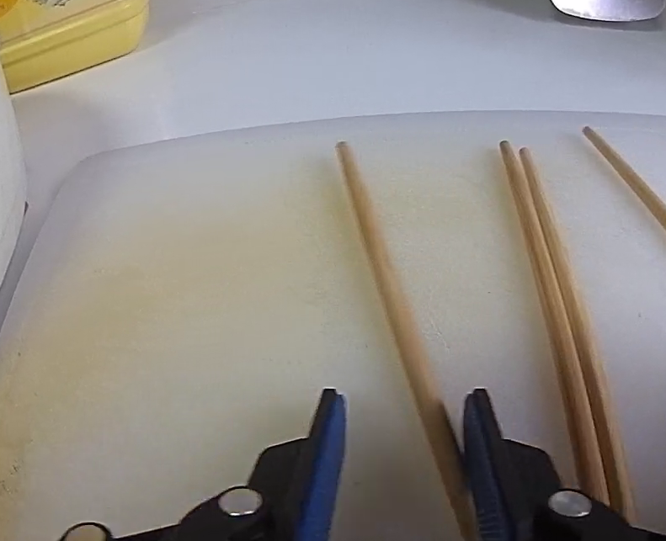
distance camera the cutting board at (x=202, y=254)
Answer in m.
About 0.174 metres from the camera.

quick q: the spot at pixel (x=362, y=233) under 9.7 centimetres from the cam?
No.

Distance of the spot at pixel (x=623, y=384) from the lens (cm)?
Somewhere near 12.5 centimetres.

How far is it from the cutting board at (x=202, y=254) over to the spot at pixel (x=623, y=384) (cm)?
~13.9 centimetres

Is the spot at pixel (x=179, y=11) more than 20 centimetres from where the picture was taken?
Yes.

